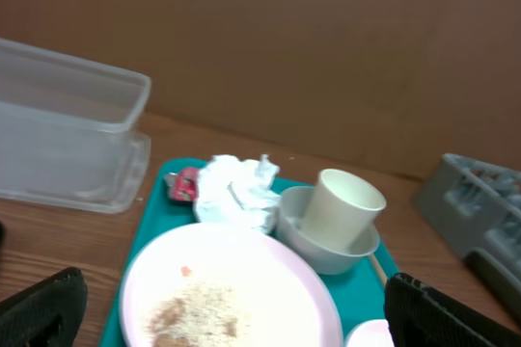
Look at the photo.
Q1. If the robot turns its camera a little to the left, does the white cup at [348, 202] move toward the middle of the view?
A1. No.

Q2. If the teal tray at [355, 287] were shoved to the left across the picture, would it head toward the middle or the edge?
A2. The middle.

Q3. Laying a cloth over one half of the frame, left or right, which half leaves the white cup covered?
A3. Right.

